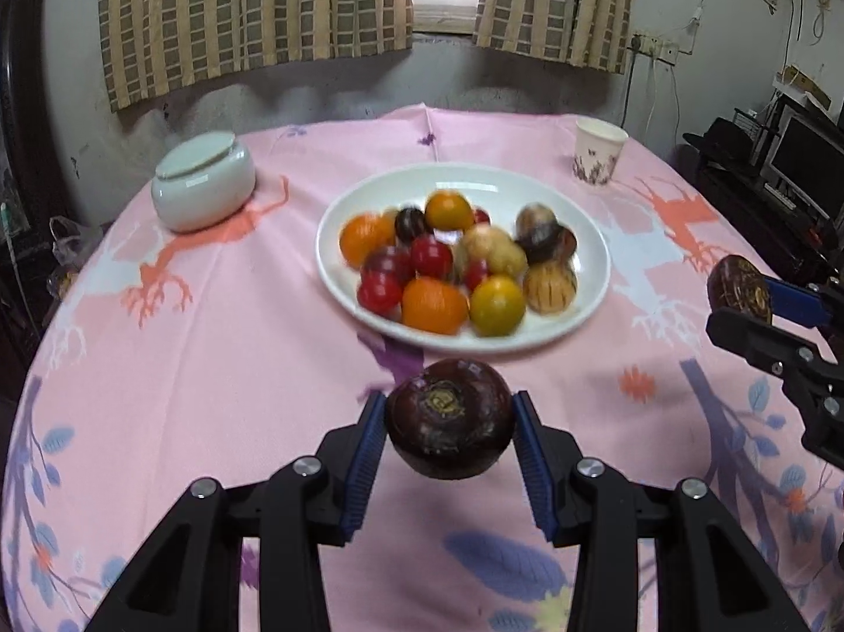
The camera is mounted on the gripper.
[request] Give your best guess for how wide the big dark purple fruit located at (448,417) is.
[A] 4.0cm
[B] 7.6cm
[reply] [A]
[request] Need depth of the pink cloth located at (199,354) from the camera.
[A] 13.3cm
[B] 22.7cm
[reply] [B]
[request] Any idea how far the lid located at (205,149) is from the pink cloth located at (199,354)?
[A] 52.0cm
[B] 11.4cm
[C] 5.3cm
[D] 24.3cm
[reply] [D]
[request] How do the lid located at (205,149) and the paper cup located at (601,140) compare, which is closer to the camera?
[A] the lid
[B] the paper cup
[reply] [A]
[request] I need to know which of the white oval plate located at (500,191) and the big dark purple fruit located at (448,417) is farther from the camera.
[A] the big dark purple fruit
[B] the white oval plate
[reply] [B]
